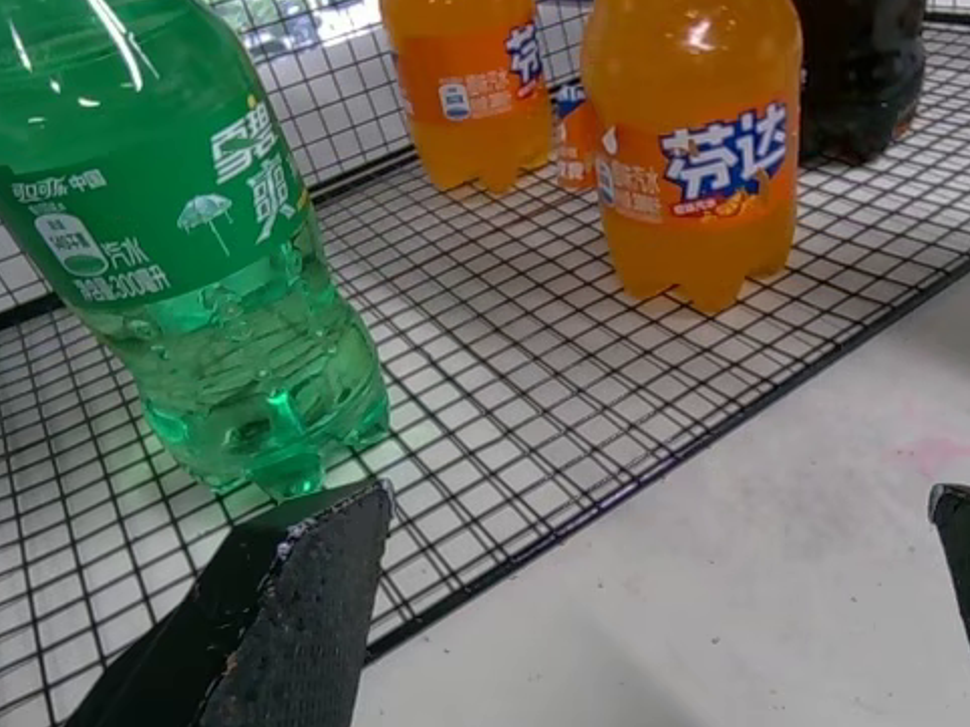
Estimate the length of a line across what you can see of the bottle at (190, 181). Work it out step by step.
Real span ≈ 6.1 cm
Endpoints: (51, 282), (275, 120)
Span in the image = √((275 - 51)² + (282 - 120)²) = 276 px
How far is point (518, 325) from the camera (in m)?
0.269
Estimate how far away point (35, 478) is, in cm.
24.7
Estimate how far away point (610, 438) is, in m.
0.216
